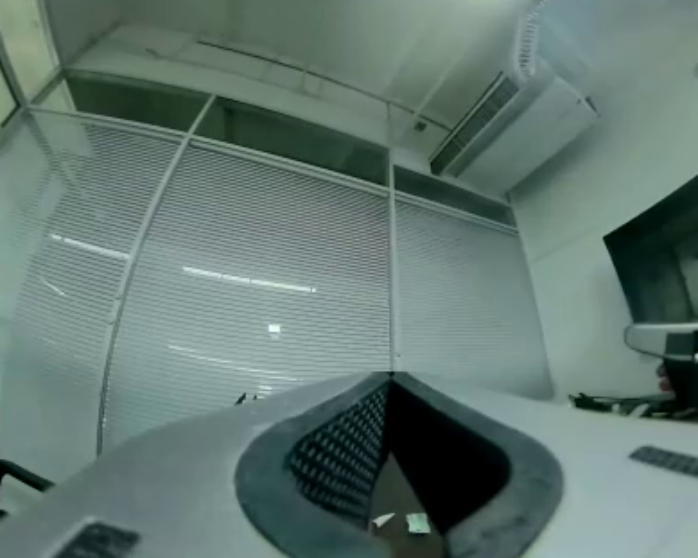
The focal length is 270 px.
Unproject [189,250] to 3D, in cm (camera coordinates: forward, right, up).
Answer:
(122.0, -76.3, 11.8)

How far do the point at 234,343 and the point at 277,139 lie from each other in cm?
126.0

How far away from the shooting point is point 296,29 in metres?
1.604

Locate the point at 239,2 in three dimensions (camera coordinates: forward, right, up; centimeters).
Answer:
(138.5, -92.8, 202.8)

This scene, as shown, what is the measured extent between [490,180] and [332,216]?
1477mm

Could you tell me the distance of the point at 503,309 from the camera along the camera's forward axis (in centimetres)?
174.7

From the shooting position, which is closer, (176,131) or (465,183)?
(176,131)

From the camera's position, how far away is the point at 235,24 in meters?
1.561

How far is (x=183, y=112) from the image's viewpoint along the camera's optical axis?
1.445 metres

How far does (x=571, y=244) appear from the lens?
5.378 feet

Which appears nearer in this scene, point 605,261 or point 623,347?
point 623,347

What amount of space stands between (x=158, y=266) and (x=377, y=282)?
1.098 meters

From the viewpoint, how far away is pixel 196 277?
1.199m

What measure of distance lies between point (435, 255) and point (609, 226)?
1.294 metres

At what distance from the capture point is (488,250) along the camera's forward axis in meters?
1.897

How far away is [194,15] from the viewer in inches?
57.42

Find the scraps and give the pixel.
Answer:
(411, 521)

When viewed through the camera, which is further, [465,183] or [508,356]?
[465,183]
